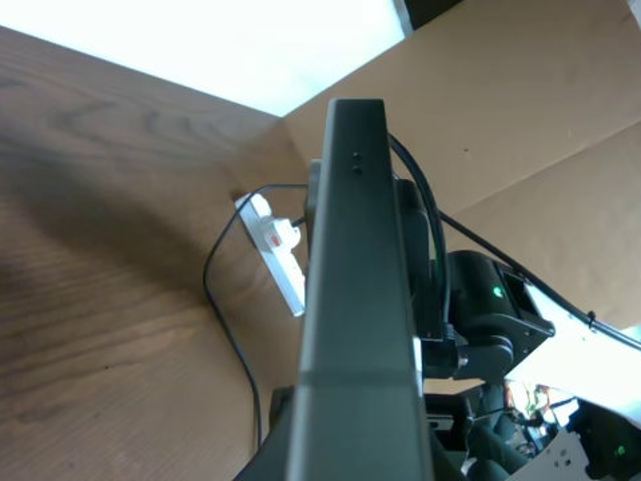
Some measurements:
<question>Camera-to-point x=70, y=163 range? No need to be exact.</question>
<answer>45 centimeters.</answer>
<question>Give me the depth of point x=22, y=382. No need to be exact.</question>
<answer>32 centimeters.</answer>
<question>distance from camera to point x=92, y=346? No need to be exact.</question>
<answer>37 centimeters.</answer>
